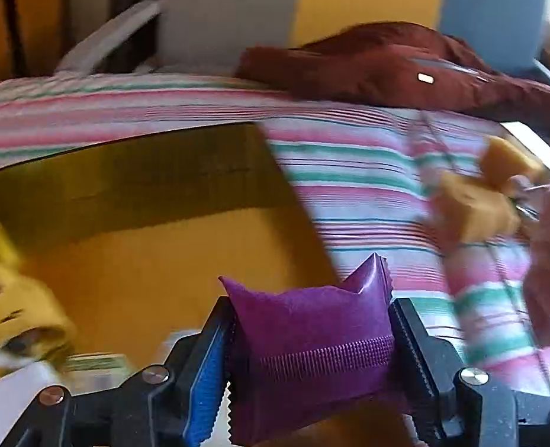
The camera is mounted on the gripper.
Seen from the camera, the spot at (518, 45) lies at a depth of eighty-one centimetres.
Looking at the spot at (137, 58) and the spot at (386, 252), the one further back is the spot at (137, 58).
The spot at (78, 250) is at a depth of twenty-six centimetres.
